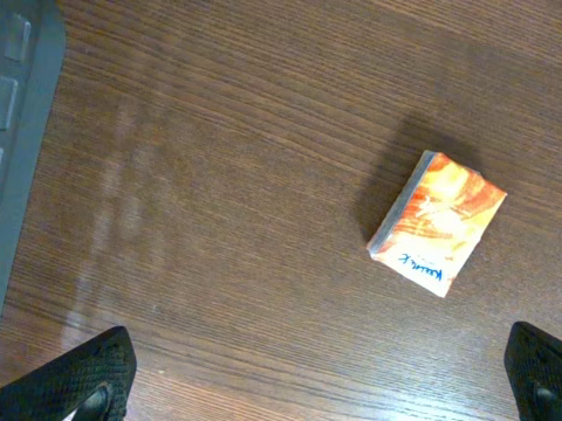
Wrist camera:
Query: The orange packet located at (443, 211), relative to the gripper: left side or right side?
Result: right
Query: How far in front of the end effector tip, along its axis, is the orange packet located at (443, 211) in centimeters? Round it. Write numbers in words.
Result: thirteen centimetres
